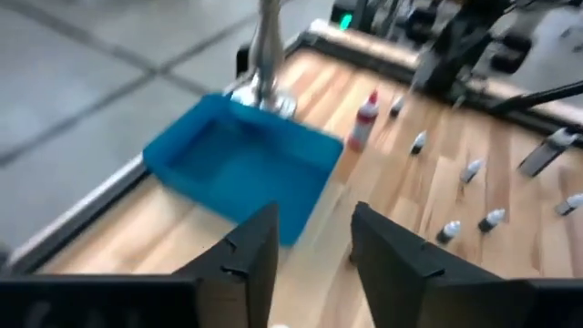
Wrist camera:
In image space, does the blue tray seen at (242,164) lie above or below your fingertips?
Above.
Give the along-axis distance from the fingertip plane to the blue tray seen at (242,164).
14.6 in.
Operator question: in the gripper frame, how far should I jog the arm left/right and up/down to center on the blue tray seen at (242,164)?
Left: 3.8 in, then down: 4.3 in.
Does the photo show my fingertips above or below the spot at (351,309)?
Above.
